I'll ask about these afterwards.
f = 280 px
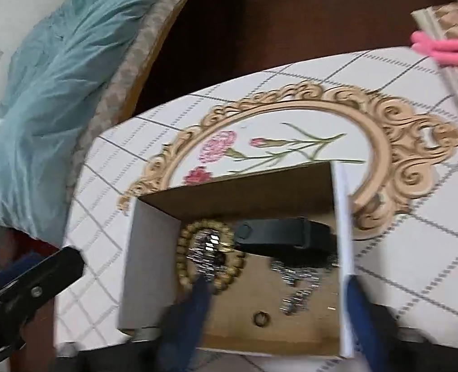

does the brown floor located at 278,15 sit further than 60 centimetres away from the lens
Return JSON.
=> {"answer": true}
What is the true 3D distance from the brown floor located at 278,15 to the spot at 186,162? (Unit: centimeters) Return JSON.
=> {"answer_cm": 123.1}
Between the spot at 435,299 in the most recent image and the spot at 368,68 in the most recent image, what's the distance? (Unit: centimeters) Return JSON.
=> {"answer_cm": 25.1}
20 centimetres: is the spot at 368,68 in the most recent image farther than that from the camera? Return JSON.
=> {"answer": true}
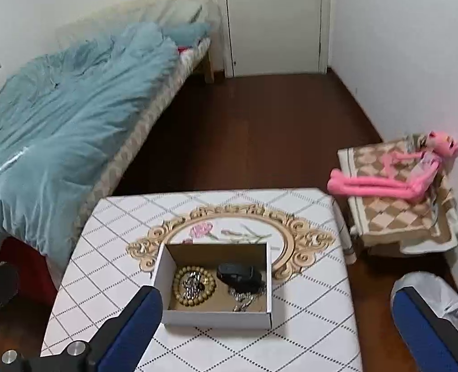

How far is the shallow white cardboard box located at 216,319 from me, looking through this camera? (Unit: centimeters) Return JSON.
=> {"answer_cm": 36.4}
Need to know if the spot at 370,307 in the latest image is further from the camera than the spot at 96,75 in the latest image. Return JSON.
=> {"answer": false}
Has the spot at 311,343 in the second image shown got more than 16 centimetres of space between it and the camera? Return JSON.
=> {"answer": true}
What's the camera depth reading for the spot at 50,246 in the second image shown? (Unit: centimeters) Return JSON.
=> {"answer_cm": 51.8}
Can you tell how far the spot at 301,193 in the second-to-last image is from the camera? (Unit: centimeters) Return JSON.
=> {"answer_cm": 20.7}
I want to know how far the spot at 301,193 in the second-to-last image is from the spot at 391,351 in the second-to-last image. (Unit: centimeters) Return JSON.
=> {"answer_cm": 15.4}
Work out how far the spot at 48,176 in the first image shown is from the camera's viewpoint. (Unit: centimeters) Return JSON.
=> {"answer_cm": 42.1}
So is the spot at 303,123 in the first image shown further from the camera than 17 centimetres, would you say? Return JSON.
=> {"answer": true}
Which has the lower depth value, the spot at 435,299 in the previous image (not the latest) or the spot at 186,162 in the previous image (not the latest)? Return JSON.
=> {"answer": "spot at 435,299 in the previous image (not the latest)"}
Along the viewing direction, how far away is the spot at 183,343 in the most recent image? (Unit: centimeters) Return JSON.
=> {"answer_cm": 38.5}
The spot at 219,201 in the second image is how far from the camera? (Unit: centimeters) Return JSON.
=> {"answer_cm": 61.0}
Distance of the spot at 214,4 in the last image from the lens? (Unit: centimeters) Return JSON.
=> {"answer_cm": 193.5}
